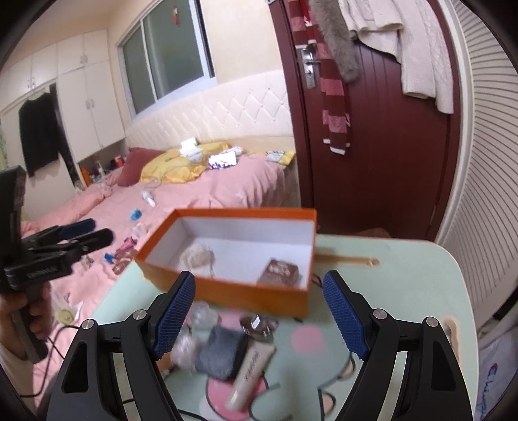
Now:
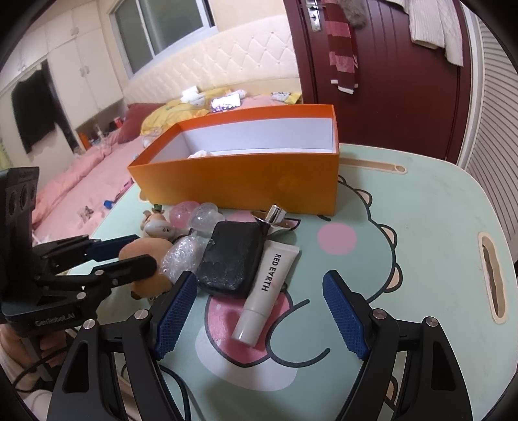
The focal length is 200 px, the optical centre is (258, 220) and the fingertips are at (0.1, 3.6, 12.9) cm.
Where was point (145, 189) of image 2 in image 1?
[149, 277]
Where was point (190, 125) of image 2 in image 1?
[187, 213]
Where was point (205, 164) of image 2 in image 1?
[201, 280]
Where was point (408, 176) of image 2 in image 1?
[382, 269]
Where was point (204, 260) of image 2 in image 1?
[203, 354]
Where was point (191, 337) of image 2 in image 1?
[196, 400]
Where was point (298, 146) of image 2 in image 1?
[281, 243]
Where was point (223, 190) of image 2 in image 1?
[216, 296]
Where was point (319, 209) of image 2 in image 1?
[293, 315]
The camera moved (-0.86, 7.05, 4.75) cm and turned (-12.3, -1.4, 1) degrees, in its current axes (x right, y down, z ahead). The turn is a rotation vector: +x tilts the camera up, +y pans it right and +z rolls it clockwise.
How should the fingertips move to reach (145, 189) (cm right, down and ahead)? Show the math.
Match in image 1: (149, 277)
Lens distortion: too large to triangulate
Depth by eye: about 22.9 cm
Right of the camera: about -14.7 cm
Down from the camera: about -4.0 cm
Offset = (right, down, depth) - fingertips = (-14.7, -4.0, 22.9) - (0.1, 3.6, 12.9) = (-14.8, -7.6, 10.0) cm
Would the fingertips close on that exact spot? no
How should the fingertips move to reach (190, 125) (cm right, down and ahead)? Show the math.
Match in image 1: (187, 213)
Lens distortion: too large to triangulate
Depth by eye: about 28.2 cm
Right of the camera: about -11.0 cm
Down from the camera: about -15.3 cm
Offset = (right, down, depth) - fingertips = (-11.0, -15.3, 28.2) - (0.1, 3.6, 12.9) = (-11.1, -18.9, 15.3) cm
Would the fingertips close on that exact spot? no
